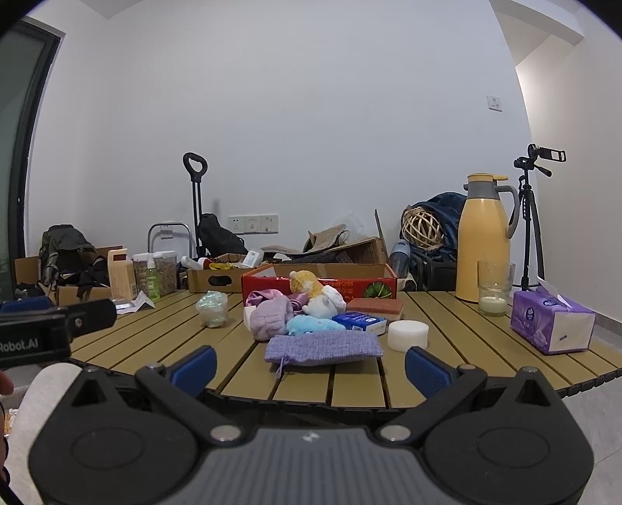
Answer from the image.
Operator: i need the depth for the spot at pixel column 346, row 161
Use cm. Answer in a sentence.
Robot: The spot at pixel column 346, row 161 has a depth from the camera of 126.3 centimeters.
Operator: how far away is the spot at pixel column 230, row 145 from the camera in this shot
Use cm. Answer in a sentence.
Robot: Relative to the camera, the spot at pixel column 230, row 145 sits at a depth of 130.7 centimeters.
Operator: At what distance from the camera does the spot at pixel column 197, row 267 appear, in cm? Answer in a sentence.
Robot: The distance between the lens and the spot at pixel column 197, row 267 is 78.9 centimeters.
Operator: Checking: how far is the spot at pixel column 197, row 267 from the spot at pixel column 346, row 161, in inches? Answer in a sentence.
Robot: The distance separating the spot at pixel column 197, row 267 and the spot at pixel column 346, row 161 is roughly 33.7 inches.
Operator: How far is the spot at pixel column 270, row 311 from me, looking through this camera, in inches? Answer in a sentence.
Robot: From the lens, the spot at pixel column 270, row 311 is about 17.3 inches away.
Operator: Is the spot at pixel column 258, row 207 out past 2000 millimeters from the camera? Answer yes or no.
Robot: No
